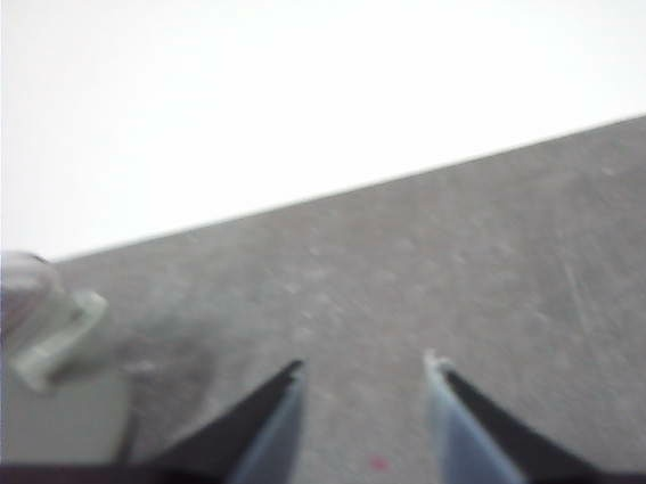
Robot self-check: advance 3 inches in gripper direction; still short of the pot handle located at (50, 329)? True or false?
true
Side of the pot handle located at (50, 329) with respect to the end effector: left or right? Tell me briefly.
Left for the pot handle located at (50, 329).
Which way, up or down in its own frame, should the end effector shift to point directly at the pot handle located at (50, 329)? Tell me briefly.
You'd move down.
